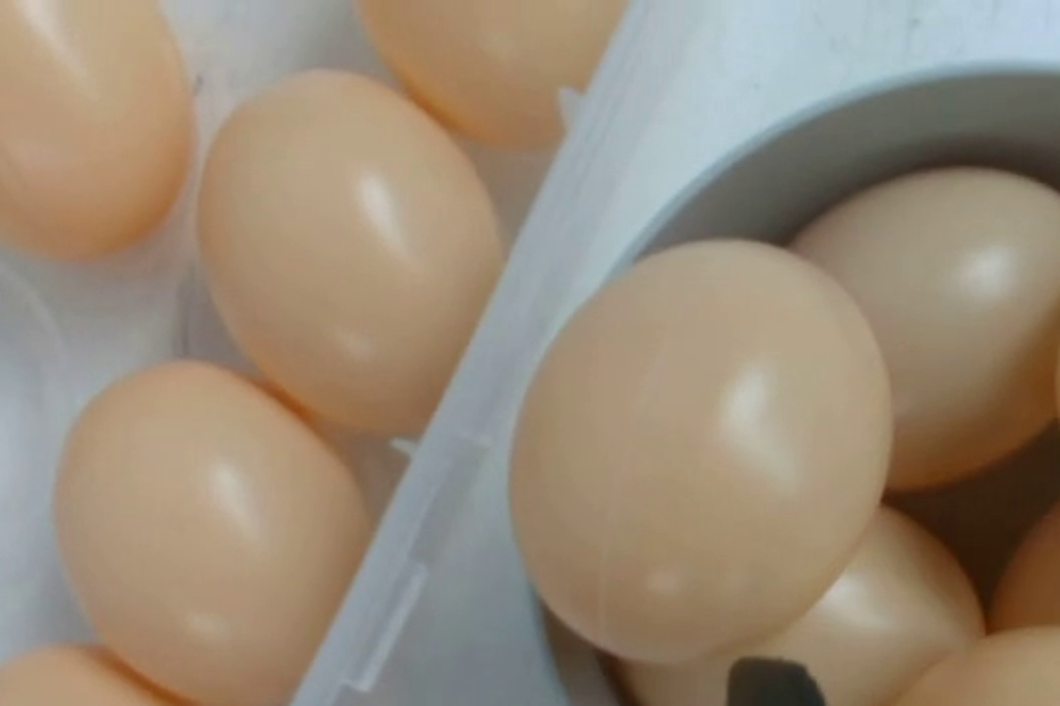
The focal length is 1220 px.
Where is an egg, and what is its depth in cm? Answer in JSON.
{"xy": [700, 445], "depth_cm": 13.1}
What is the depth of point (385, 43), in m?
0.19
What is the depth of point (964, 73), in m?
0.16
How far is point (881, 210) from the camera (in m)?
0.17
